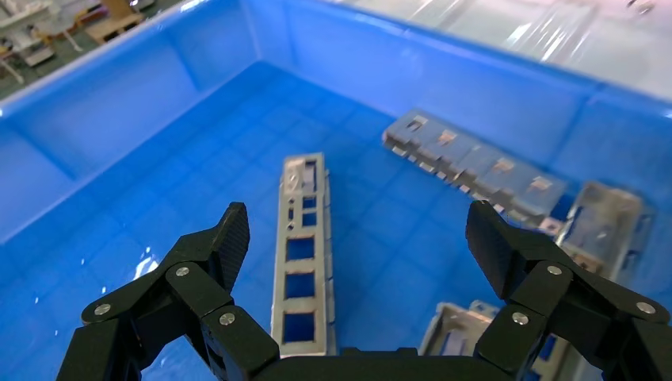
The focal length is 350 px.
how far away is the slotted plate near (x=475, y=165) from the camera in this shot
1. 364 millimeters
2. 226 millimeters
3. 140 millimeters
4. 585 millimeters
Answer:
2
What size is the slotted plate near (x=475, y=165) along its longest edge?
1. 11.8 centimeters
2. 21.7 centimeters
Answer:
1
